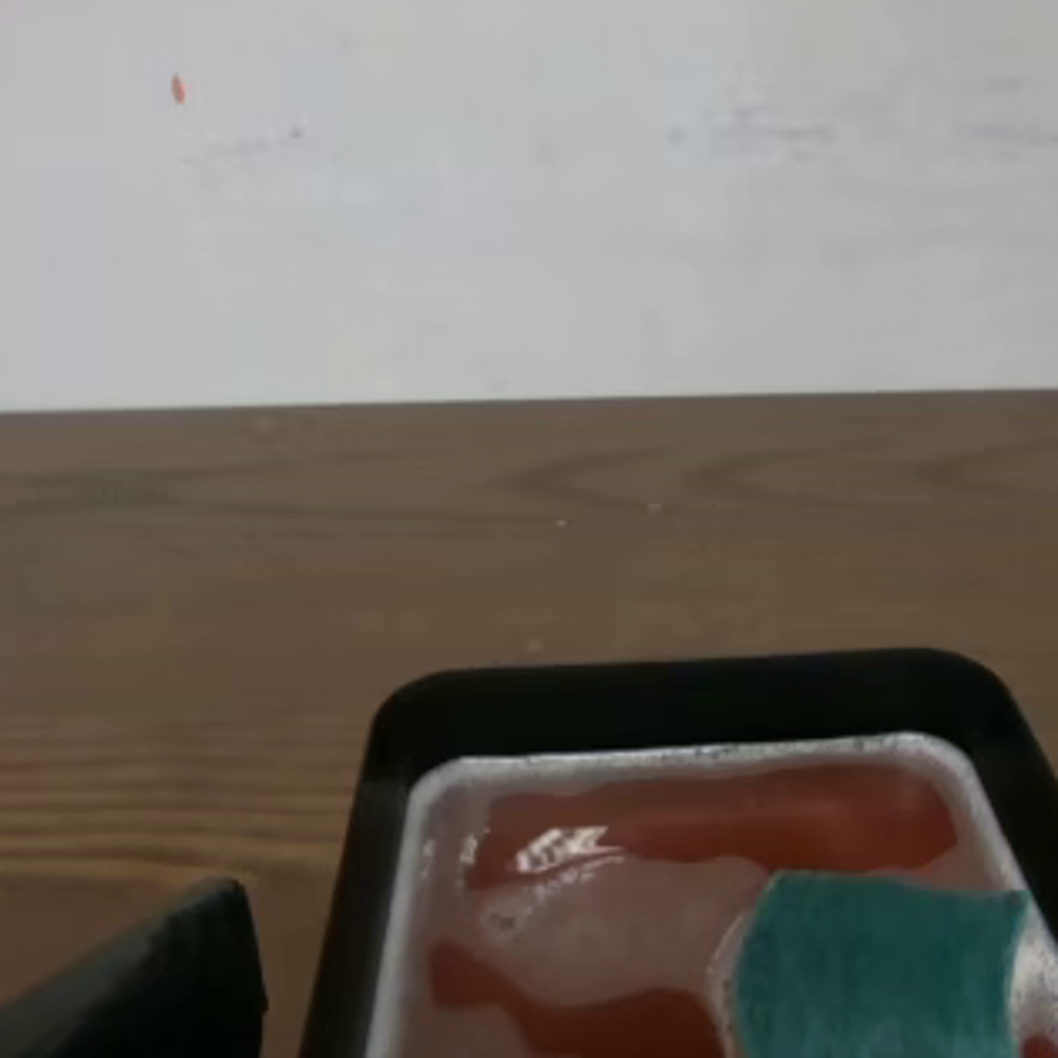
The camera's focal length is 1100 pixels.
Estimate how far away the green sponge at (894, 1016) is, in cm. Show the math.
Physical span ≈ 6.0 cm
Endpoints: (733, 1016), (1005, 1016)
Span in the image = 1005 − 733 = 272 px
Distance = focal length × physical span ÷ span in the image = 1100 × 6.0 ÷ 272 = 24.3 cm
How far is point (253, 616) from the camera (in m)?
0.431
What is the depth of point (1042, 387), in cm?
62.7
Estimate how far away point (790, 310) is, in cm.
59.6
